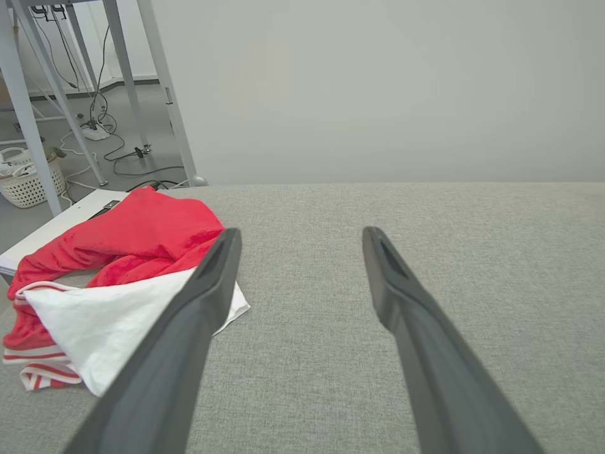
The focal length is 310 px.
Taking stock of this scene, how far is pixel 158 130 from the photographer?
5.880 ft

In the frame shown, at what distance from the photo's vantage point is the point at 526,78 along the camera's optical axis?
53.5 cm

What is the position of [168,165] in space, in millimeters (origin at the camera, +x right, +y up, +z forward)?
(-632, 291, 1415)

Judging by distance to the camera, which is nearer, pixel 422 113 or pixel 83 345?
pixel 83 345

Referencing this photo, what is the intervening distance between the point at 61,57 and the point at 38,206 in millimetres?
1725

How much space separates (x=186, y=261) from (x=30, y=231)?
1.145 m

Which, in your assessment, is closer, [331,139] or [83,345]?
[83,345]

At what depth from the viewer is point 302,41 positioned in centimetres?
53.8

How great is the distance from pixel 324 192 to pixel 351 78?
0.876 feet

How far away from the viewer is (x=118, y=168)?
4.611 feet

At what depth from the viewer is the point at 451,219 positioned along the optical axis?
36.3 centimetres

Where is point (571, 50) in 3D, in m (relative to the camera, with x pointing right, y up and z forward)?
(0.449, 0.293, 0.499)

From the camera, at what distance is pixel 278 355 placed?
0.240 metres

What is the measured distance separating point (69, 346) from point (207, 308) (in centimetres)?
19.7

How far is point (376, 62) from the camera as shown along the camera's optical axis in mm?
547

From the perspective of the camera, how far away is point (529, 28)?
48.7 cm

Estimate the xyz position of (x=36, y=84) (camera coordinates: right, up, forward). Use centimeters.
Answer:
(-215.5, 115.4, 228.9)

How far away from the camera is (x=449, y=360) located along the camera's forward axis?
63 mm

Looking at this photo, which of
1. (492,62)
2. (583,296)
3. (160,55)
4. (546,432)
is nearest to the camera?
(546,432)

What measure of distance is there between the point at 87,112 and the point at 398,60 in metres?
2.399

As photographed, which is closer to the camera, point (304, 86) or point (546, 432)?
point (546, 432)

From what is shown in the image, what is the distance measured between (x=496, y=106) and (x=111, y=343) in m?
0.685

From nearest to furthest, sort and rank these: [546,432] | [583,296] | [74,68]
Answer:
1. [546,432]
2. [583,296]
3. [74,68]
